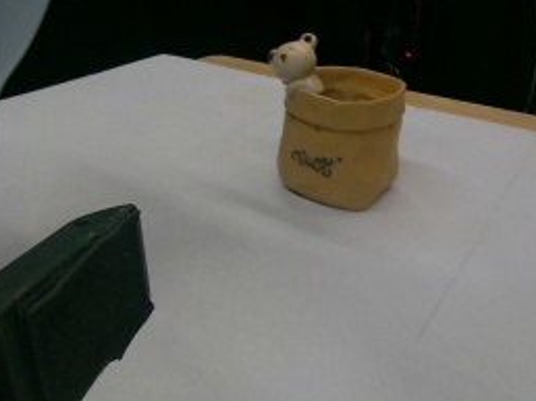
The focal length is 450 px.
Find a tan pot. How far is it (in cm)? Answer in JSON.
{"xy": [337, 150], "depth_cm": 28.1}
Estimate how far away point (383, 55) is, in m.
1.985
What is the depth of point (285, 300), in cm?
23.4
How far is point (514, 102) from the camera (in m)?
1.663
